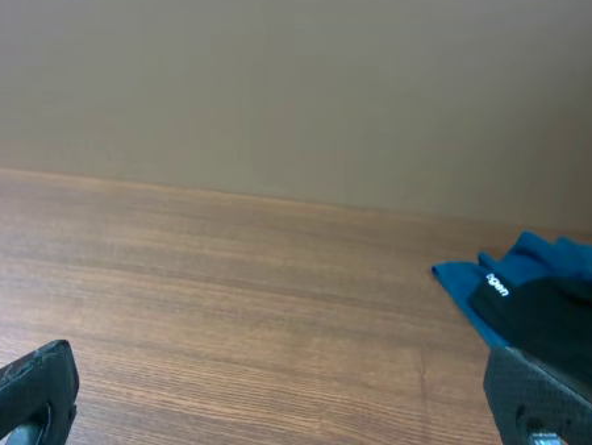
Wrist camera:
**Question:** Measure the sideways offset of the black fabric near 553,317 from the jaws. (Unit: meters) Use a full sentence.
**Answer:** The left-right offset of the black fabric near 553,317 with respect to the end effector is 0.238 m to the right.

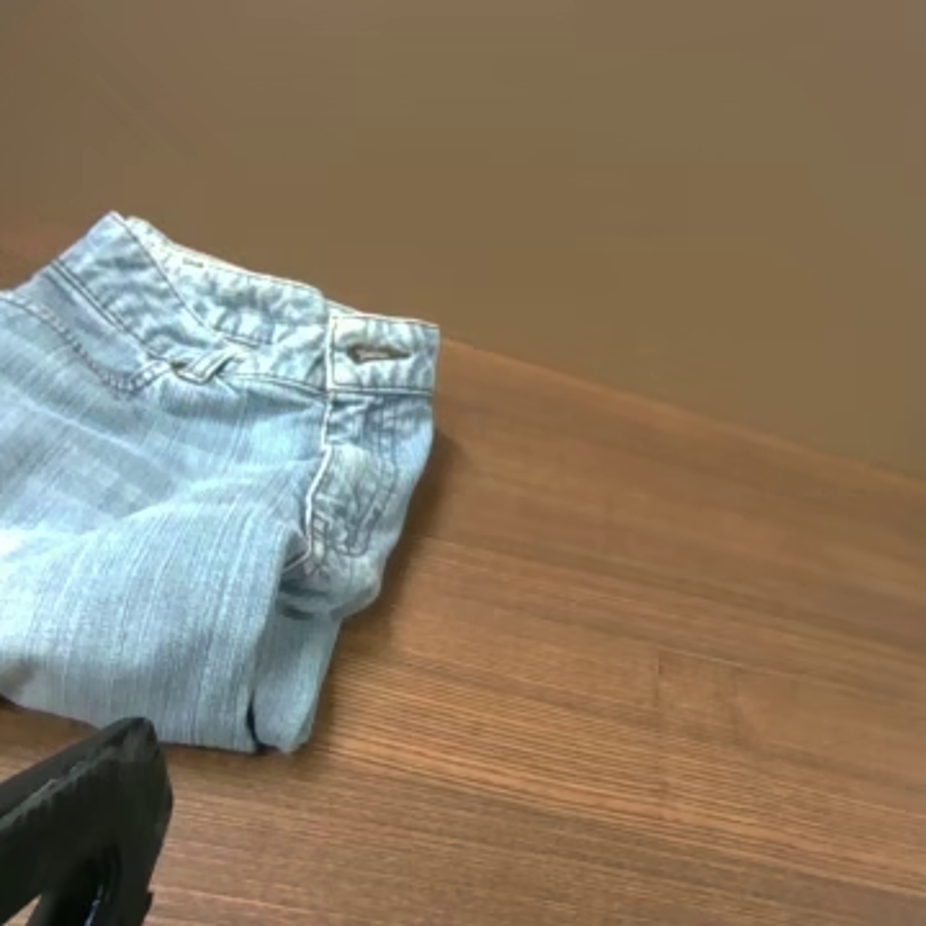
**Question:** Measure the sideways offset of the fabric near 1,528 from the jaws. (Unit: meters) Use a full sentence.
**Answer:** The left-right offset of the fabric near 1,528 with respect to the end effector is 0.208 m to the left.

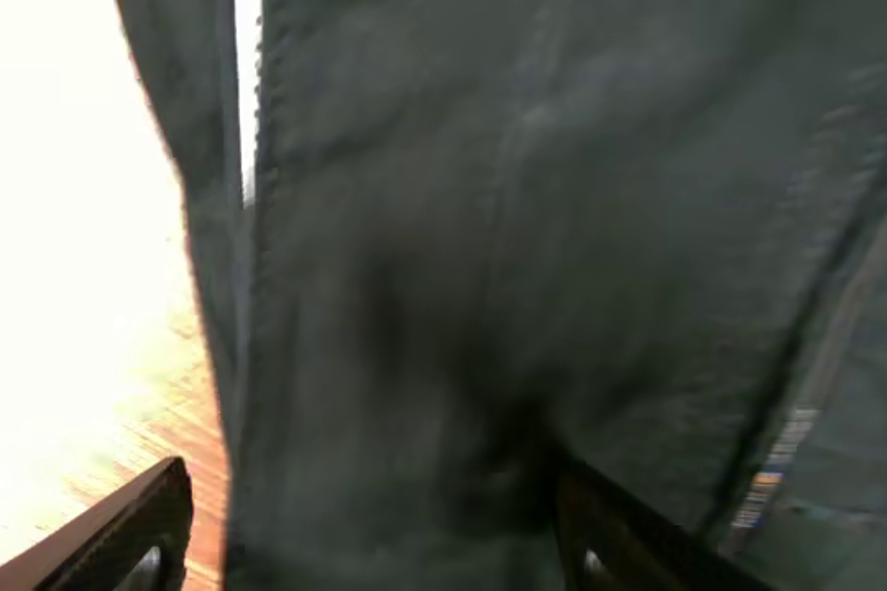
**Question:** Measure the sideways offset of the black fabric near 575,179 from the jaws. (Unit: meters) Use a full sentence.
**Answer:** The left-right offset of the black fabric near 575,179 with respect to the end effector is 0.040 m to the right.

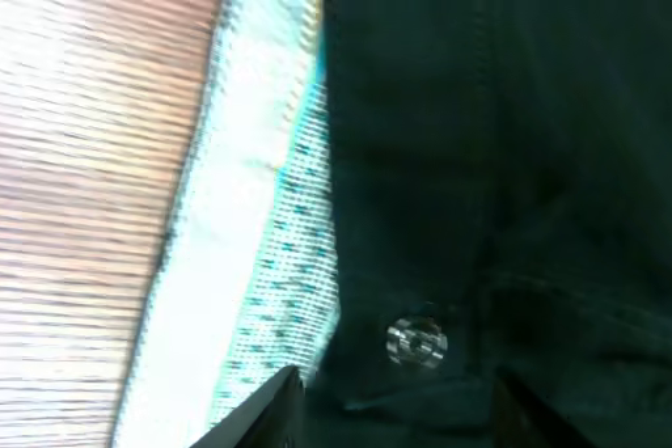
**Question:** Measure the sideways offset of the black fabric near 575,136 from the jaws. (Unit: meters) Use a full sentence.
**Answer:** The left-right offset of the black fabric near 575,136 with respect to the end effector is 0.052 m to the right.

